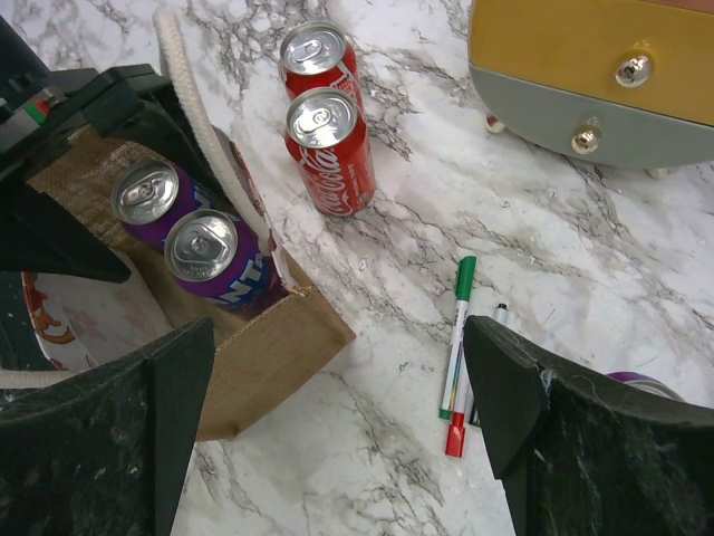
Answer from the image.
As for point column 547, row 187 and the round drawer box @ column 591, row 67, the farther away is point column 547, row 187.
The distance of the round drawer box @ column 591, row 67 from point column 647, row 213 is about 6 inches.
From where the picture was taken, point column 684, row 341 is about 14 inches away.
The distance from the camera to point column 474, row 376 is 5 inches.
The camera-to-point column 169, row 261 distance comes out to 12 inches.
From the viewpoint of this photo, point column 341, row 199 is 15 inches away.
